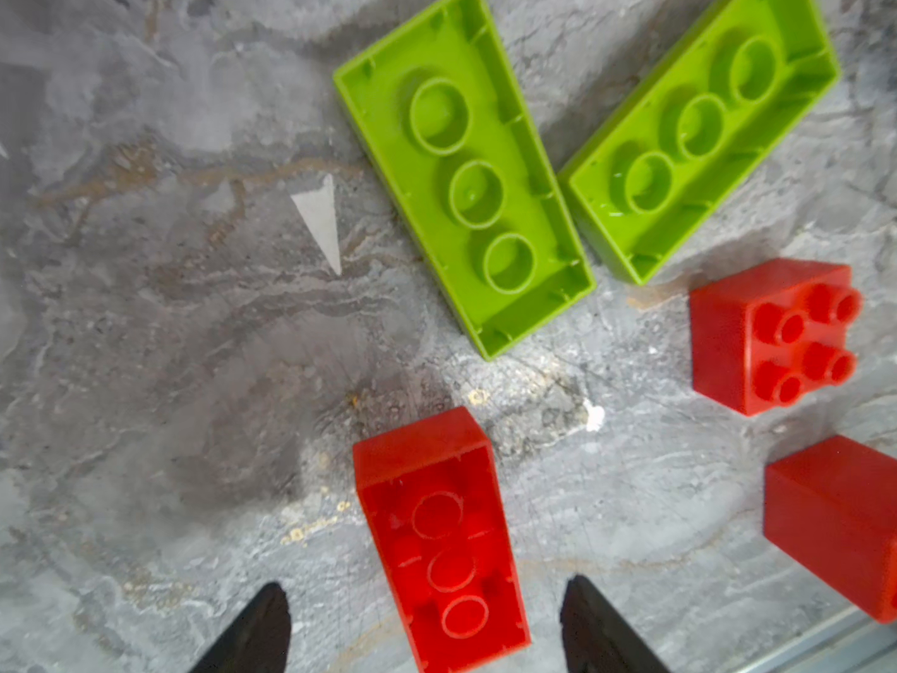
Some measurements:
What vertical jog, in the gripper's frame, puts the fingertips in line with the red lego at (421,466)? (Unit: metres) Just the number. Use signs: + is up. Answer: +0.022
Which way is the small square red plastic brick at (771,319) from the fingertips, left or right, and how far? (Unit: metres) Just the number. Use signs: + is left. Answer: -0.086
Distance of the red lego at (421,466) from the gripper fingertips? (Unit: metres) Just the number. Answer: 0.027
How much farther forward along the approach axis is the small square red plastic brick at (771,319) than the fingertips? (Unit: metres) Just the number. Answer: 0.036
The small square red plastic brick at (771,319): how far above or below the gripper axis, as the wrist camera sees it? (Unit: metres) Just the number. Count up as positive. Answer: +0.049
